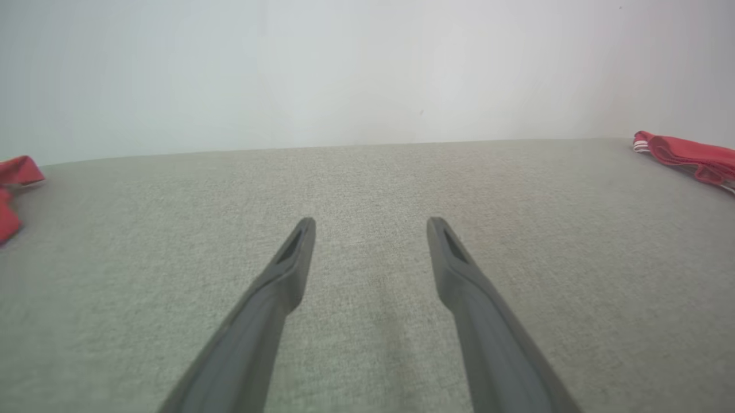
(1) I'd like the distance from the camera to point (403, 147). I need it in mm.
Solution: About 339mm.
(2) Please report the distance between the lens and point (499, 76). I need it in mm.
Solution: About 503mm.
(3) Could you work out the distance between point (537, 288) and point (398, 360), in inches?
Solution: About 3.8in.
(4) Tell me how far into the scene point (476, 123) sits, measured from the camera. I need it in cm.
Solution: About 54.6cm.
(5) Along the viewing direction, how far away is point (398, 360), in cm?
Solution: About 12.7cm.
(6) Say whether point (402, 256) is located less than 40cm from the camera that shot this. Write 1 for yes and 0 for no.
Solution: 1
